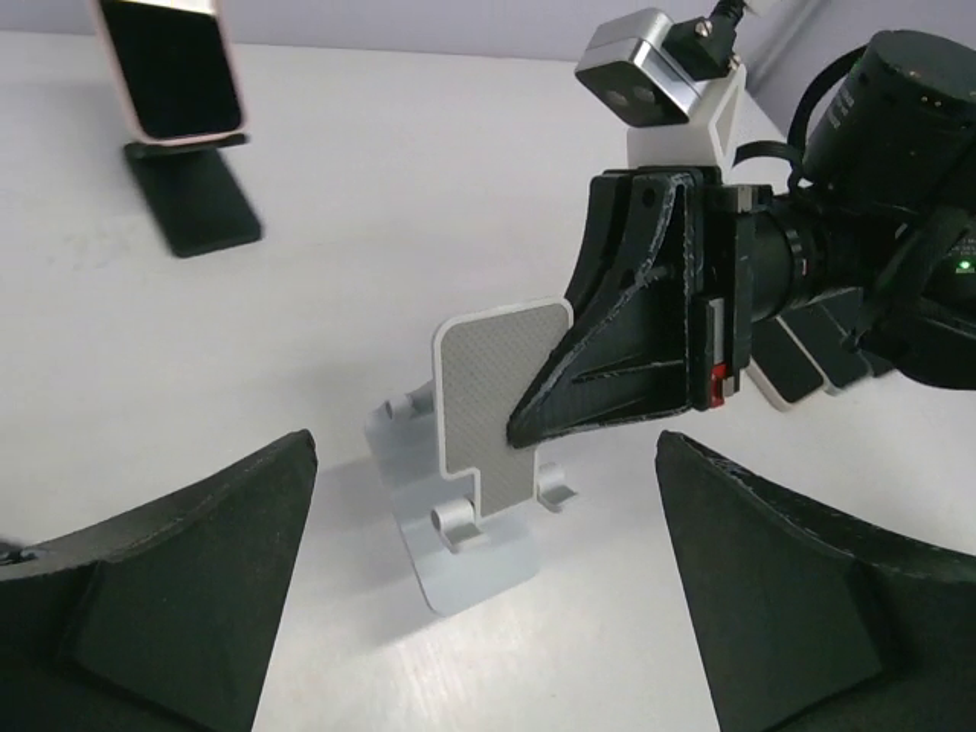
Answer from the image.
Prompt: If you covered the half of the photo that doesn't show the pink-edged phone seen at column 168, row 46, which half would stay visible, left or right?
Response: Left

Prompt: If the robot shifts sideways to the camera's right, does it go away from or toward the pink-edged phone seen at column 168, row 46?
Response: Away from

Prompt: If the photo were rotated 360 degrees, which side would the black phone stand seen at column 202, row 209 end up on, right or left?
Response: Left

